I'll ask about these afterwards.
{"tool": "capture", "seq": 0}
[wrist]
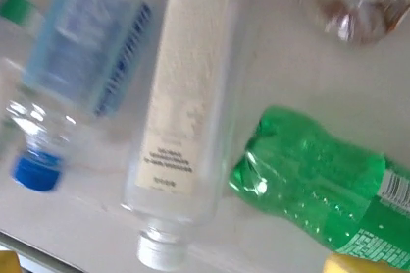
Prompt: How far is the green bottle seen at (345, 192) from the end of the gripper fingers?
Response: 5.4 in

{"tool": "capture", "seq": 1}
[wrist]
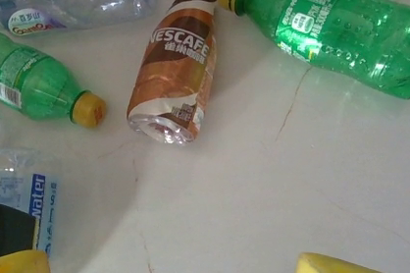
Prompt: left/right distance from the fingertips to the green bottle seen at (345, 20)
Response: 4.4 in to the right

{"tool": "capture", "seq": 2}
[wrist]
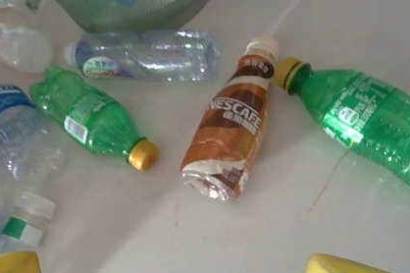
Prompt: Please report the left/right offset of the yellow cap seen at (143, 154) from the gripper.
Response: 1.1 in to the left

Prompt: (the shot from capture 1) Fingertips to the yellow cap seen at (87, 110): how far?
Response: 10.0 in

